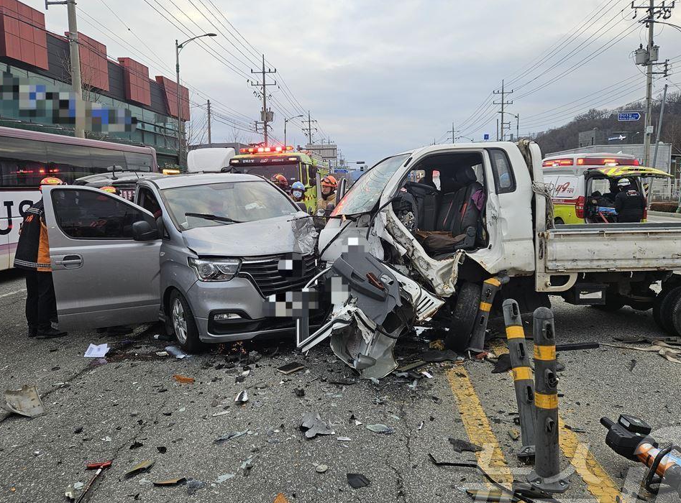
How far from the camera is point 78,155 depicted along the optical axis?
13380mm

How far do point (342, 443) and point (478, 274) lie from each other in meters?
2.48

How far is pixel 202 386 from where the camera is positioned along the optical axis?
15.0ft

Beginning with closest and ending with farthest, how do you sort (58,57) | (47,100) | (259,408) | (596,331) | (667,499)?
(667,499) → (259,408) → (596,331) → (47,100) → (58,57)

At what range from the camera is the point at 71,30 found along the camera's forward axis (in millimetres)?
17946

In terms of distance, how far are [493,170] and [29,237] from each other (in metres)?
5.53

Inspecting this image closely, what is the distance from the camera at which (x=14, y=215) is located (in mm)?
11038

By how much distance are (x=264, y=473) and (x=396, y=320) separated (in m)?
1.78

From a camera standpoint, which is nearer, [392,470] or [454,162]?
[392,470]

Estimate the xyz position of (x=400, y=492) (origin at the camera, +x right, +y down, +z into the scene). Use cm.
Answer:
(34, 139, 296)

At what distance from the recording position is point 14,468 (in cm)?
334

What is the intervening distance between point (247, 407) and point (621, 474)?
2.64m

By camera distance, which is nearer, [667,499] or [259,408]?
[667,499]

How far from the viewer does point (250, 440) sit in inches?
142

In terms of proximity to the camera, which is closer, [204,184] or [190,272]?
[190,272]

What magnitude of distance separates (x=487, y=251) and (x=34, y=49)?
30774mm

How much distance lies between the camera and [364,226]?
529cm

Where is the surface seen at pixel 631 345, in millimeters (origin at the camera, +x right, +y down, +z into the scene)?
(3138, 1015, 5508)

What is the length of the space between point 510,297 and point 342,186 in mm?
3119

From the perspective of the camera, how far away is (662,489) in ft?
9.46

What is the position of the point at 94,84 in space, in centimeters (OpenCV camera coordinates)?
(-1578, -1074, 3192)

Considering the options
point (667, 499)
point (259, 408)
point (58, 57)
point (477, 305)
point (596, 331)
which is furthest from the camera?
point (58, 57)

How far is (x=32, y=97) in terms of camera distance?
24446 mm
